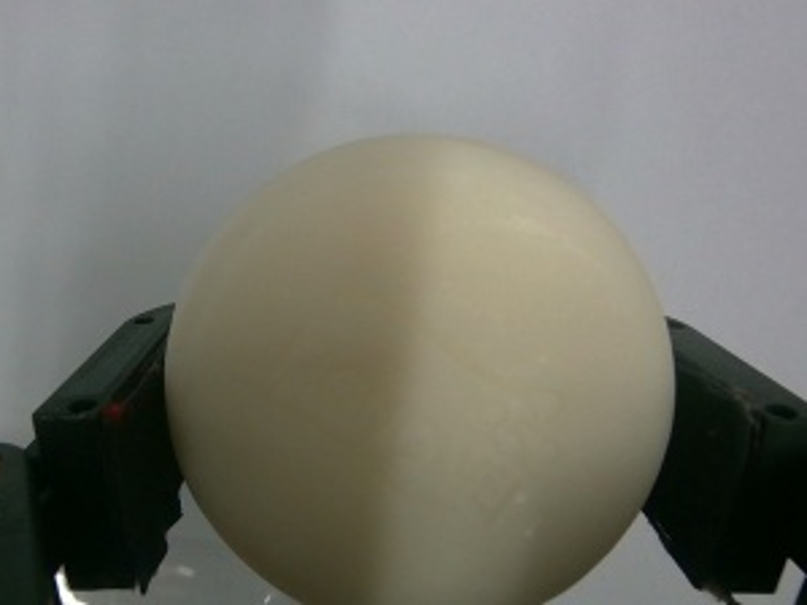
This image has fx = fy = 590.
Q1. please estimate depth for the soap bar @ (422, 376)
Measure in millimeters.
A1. 65

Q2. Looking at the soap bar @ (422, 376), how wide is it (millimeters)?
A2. 60

